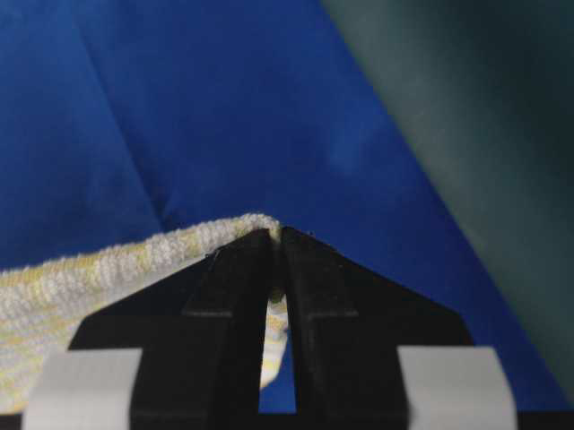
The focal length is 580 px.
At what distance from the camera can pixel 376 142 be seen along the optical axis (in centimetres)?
34.6

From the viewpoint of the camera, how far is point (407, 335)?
3.23 inches

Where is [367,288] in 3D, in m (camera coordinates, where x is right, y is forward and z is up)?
(0.015, 0.101, -0.011)

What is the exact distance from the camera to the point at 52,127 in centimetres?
33.4

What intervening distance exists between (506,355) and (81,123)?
267mm

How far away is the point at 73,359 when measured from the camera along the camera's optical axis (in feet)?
0.244

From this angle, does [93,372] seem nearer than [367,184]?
Yes

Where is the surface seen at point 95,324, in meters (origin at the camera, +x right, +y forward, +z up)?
(-0.027, 0.083, -0.014)

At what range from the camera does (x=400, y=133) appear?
0.349 metres

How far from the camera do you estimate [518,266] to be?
31.5 centimetres

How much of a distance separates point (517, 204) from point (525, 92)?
2.66 inches

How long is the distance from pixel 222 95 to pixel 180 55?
3.9 cm

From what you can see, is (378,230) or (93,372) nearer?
(93,372)

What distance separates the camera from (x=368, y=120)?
351 millimetres

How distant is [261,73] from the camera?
359mm

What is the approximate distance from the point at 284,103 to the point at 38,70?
0.149 m

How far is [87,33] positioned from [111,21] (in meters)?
0.017

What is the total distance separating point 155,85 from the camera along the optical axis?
351 millimetres

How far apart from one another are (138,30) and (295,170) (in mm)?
137

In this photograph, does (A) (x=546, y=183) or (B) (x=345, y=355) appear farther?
(A) (x=546, y=183)

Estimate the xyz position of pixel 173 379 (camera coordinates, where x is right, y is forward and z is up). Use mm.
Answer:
(-13, 71, -19)
